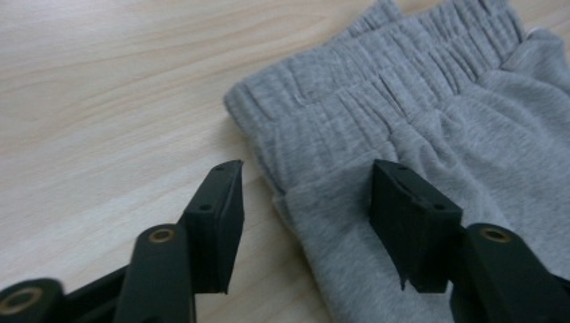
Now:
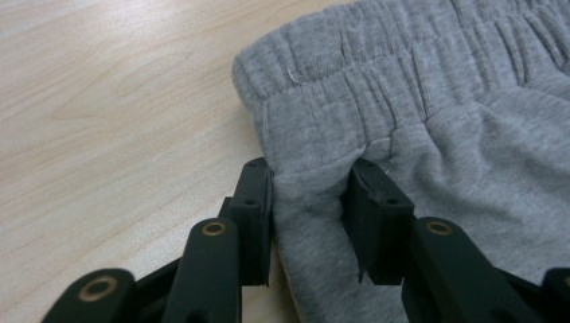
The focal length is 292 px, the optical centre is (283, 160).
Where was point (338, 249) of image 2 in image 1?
moved
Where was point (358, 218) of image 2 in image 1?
on the gripper
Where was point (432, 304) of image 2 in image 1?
on the gripper
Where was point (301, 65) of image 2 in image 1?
moved
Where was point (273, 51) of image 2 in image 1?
moved
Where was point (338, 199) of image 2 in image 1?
moved
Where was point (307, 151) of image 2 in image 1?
moved
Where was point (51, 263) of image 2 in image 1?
out of view
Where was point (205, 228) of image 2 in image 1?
on the gripper
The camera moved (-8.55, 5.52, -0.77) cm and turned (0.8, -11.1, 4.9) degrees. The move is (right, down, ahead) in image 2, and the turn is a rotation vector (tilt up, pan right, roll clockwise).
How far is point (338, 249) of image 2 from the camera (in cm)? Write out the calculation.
In image 1: it moved, so can't triangulate
Depth by eye ≈ 8.9 cm
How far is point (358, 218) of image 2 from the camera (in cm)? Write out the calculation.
In image 1: it moves with the camera, so can't triangulate
Depth by eye ≈ 8.1 cm
